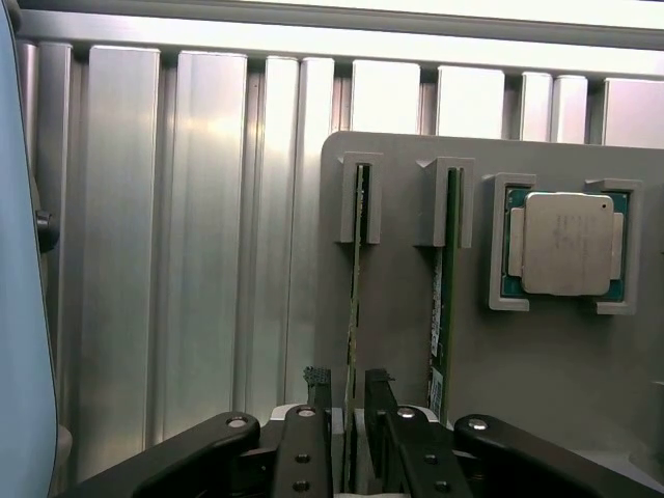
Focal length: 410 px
What gripper opening do I need for the square silver processor at x=568, y=227, in centimeters? Round it.
=> 4 centimeters
What's the depth to the square silver processor at x=568, y=227, in centimeters? Round it.
=> 17 centimeters
